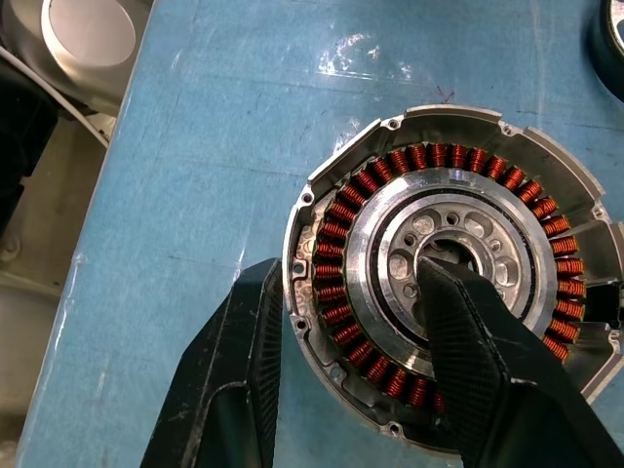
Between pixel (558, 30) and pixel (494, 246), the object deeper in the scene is pixel (558, 30).
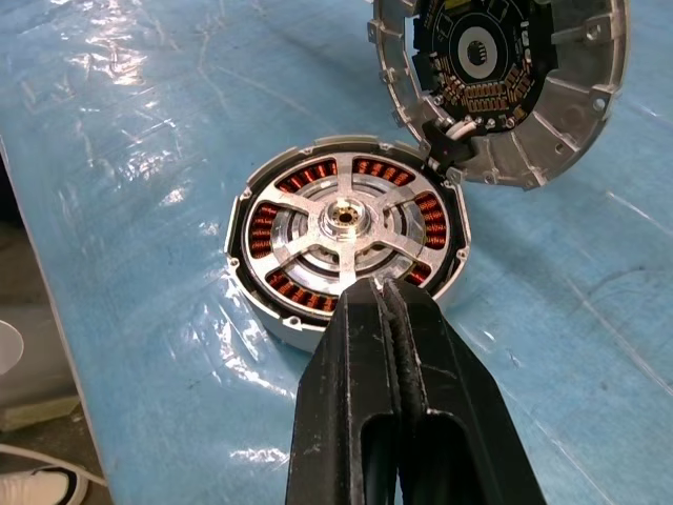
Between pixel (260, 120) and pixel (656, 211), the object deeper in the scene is pixel (260, 120).
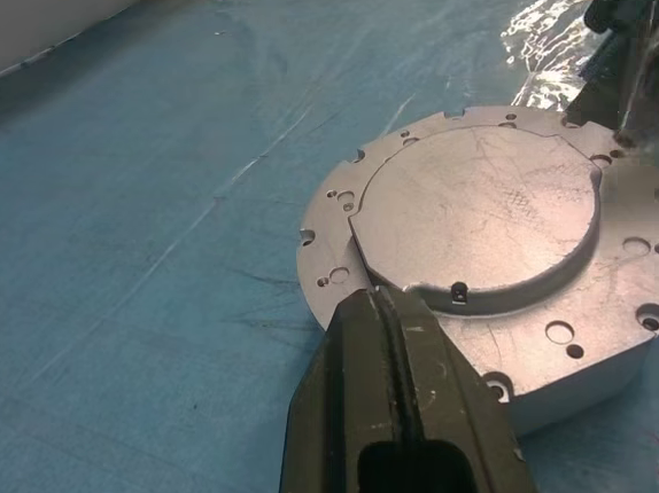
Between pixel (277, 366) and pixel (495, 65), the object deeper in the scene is pixel (495, 65).
